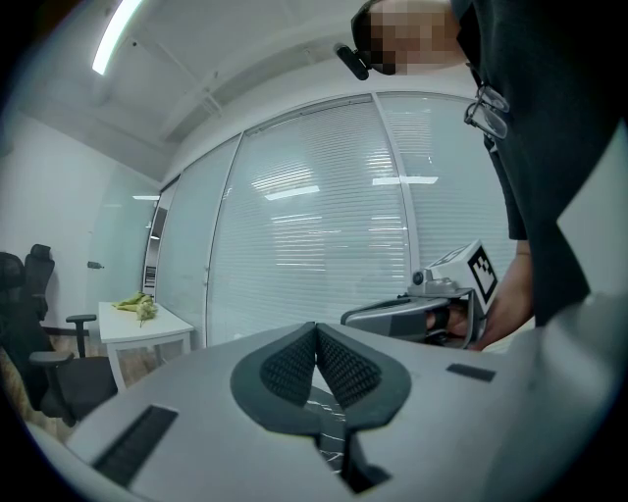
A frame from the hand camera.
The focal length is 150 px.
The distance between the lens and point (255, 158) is 0.917 m.
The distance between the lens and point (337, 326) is 0.098 m.
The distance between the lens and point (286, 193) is 0.760 m.
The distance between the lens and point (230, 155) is 1.035 m.
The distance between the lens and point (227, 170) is 0.972 m.
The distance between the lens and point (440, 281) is 0.136 m.
